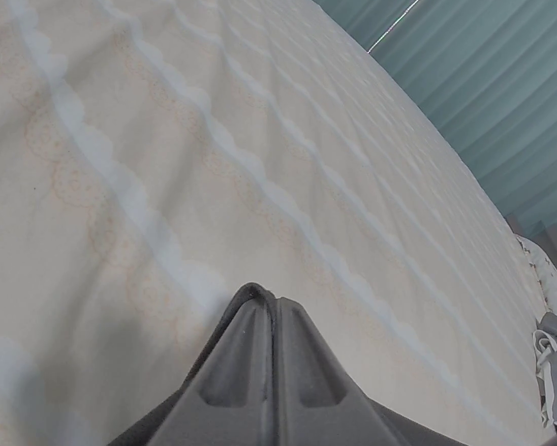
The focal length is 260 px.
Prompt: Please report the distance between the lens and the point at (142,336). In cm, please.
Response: approximately 9.1 cm

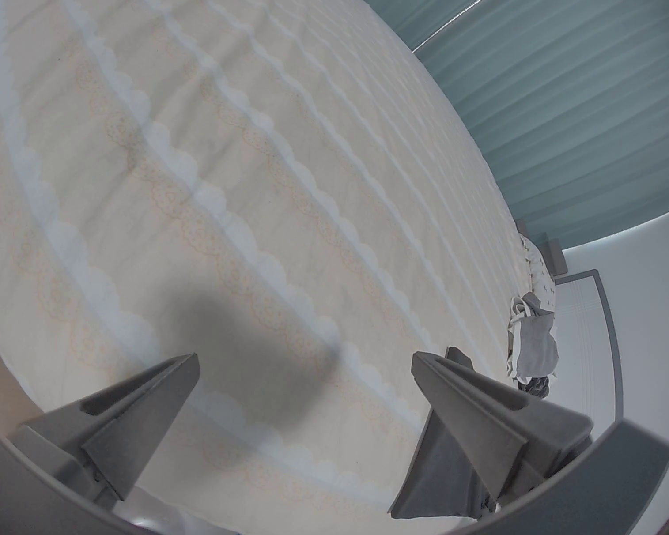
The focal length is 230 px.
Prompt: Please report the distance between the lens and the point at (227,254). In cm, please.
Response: approximately 12.0 cm

